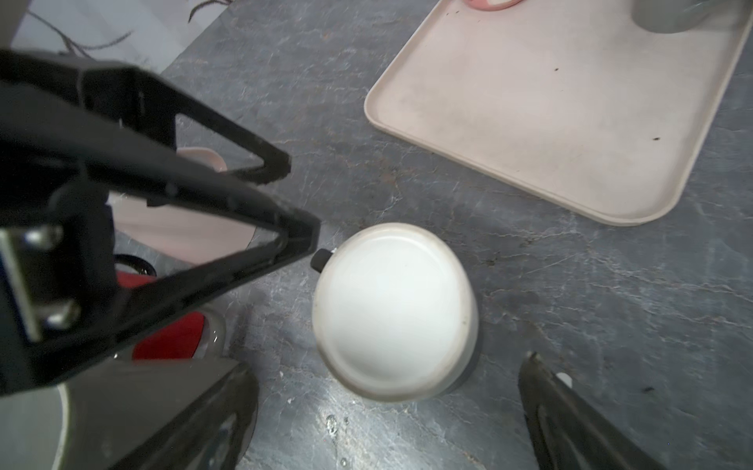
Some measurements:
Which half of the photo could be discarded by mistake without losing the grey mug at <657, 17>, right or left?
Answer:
left
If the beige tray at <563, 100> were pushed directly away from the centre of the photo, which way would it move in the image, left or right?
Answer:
right
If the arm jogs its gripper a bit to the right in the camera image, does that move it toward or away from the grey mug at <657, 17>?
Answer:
toward
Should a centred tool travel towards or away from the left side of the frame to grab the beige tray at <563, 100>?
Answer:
away from
